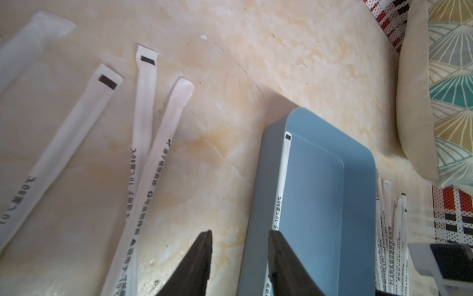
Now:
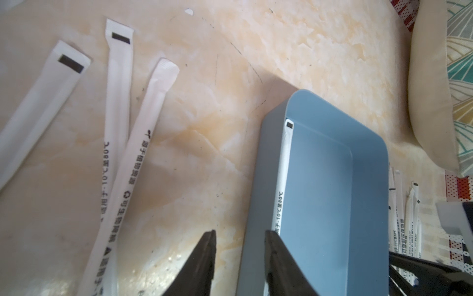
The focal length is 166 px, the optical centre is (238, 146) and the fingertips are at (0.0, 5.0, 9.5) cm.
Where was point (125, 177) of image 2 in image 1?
[148, 179]
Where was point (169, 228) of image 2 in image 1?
[182, 225]
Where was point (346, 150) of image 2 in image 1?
[338, 161]
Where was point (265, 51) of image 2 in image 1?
[267, 71]
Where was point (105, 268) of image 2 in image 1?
[130, 257]
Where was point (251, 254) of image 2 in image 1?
[253, 252]
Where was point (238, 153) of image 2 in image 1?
[242, 160]
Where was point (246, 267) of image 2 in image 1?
[248, 263]
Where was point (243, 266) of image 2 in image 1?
[245, 264]
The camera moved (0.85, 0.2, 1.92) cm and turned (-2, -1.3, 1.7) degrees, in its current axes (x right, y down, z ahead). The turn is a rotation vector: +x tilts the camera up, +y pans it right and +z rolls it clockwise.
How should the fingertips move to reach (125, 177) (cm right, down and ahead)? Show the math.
Same point in image 1: (148, 179)
Lens distortion: small
Corrected for the turn = (148, 179) rotated by (2, 1.3, -1.7) degrees = (154, 175)
Parallax in x = 154 − 125 = 29 px
Pixels from centre = 154 − 238 = -84 px
Depth = (focal length × move right − pixels from centre × move ahead) ÷ parallax = (166 × 0.85 − (-84) × 1.92) ÷ 29 = (141.1 − (-161.28)) ÷ 29 = 302.38 ÷ 29 = 10.4 cm
Right of the camera = (x − centre x) × depth ÷ focal length = (125 − 238) × 10.4 ÷ 166 = -7.1 cm
Down from the camera = (y − centre y) × depth ÷ focal length = (177 − 146) × 10.4 ÷ 166 = 1.9 cm
From the fingertips = (right, down, depth) − fingertips = (-7.1, 1.9, 10.4) − (0.0, 5.0, 9.5) = (-7.1, -3.1, 0.9) cm
If I closed now, would that point be between the fingertips? no
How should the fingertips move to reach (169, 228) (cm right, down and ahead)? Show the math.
Same point in image 1: (182, 225)
Lens distortion: small
Corrected for the turn = (182, 225) rotated by (2, 1.3, -1.7) degrees = (189, 219)
Parallax in x = 189 − 169 = 20 px
Pixels from centre = 189 − 238 = -49 px
Depth = (focal length × move right − pixels from centre × move ahead) ÷ parallax = (166 × 0.85 − (-49) × 1.92) ÷ 20 = (141.1 − (-94.08)) ÷ 20 = 235.18 ÷ 20 = 11.8 cm
Right of the camera ≈ -4.9 cm
Down from the camera ≈ 5.4 cm
From the fingertips = (right, down, depth) − fingertips = (-4.9, 5.4, 11.8) − (0.0, 5.0, 9.5) = (-4.9, 0.4, 2.3) cm
If I closed now, would that point be between the fingertips? no
